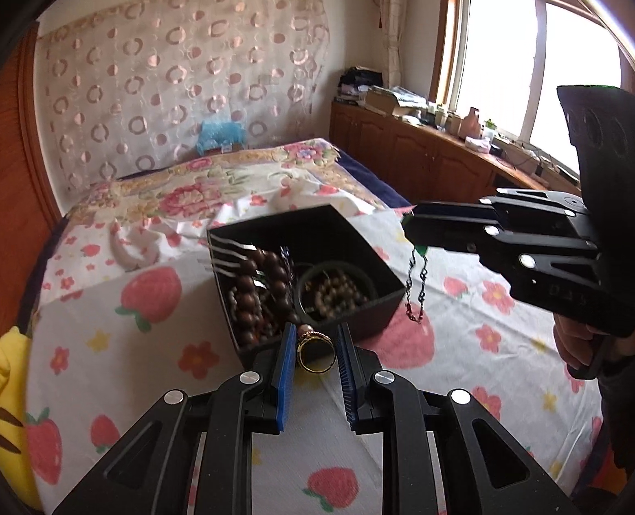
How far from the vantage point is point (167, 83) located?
47.42 inches

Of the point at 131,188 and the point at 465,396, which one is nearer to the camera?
the point at 465,396

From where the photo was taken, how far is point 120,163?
136.1 cm

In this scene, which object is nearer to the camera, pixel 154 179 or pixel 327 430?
pixel 327 430

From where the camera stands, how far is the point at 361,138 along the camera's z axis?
5.833ft

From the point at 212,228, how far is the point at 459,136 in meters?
1.675

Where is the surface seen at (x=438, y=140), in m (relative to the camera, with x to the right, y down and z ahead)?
(0.689, -0.674, 1.205)

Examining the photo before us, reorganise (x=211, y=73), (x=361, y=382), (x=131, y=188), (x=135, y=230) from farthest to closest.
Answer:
1. (x=211, y=73)
2. (x=131, y=188)
3. (x=135, y=230)
4. (x=361, y=382)

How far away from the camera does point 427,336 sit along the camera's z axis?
211mm

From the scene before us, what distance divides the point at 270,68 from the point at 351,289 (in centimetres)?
198.8

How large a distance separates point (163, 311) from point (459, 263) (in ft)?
1.148

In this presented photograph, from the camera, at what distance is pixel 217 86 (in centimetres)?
143.3

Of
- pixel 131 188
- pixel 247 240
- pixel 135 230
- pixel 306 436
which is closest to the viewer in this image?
pixel 306 436

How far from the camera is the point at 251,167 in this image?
1.118 meters

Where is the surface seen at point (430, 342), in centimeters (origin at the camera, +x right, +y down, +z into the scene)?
(10.5, 7.8, 20.6)

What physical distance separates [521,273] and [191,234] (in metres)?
0.791

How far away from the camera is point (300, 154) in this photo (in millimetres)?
1253

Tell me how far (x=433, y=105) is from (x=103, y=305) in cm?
201.3

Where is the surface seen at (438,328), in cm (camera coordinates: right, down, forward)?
(11.8, 6.9, 21.8)

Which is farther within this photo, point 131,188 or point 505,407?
point 131,188

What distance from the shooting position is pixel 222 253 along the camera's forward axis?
0.191 meters

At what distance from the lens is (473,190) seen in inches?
43.69

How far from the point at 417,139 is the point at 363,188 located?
66.6 cm
